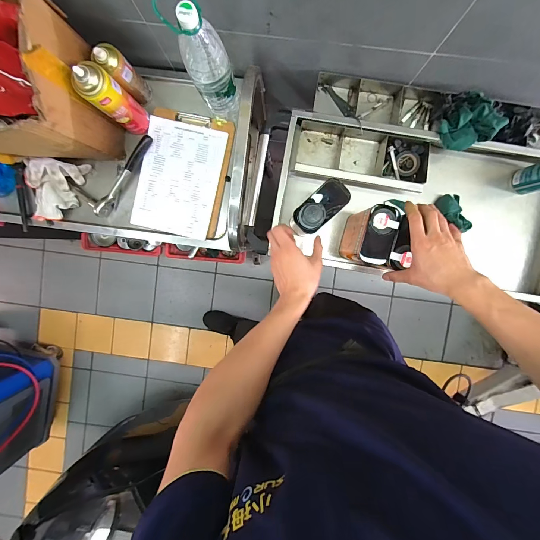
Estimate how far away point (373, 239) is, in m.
0.635
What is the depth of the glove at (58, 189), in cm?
78.2
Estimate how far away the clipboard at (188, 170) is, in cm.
79.7
